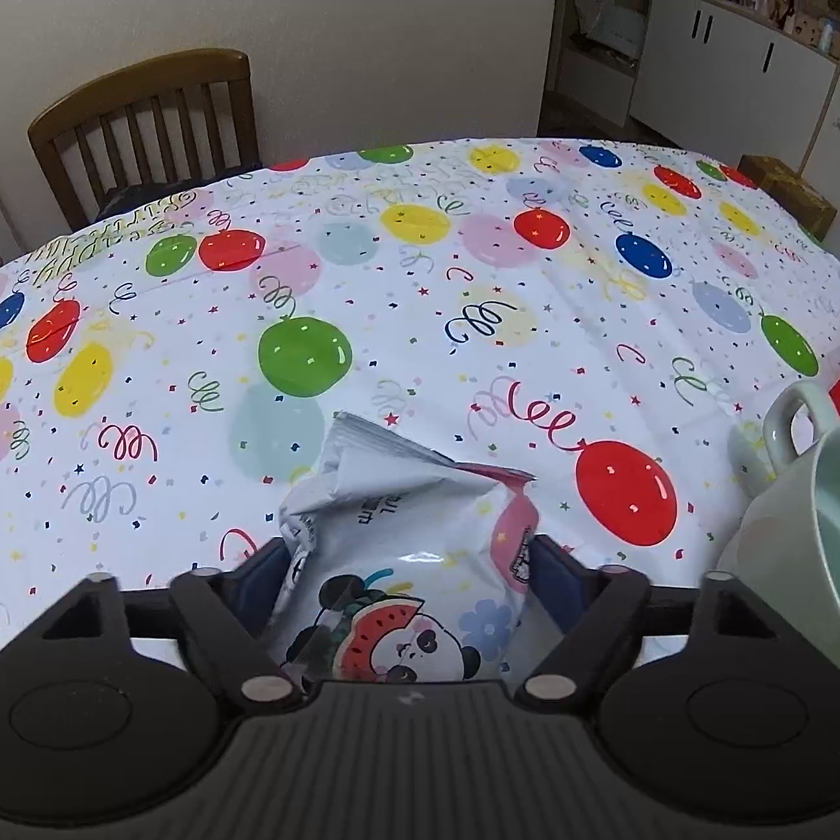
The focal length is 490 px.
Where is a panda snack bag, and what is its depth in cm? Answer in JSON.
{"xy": [408, 576], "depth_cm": 13.4}
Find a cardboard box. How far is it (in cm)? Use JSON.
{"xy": [771, 173], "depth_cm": 116.0}
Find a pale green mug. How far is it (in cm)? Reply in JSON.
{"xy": [818, 546], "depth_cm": 9.3}
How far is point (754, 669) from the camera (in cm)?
5.3
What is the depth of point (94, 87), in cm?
55.8
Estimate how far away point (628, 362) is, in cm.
22.2
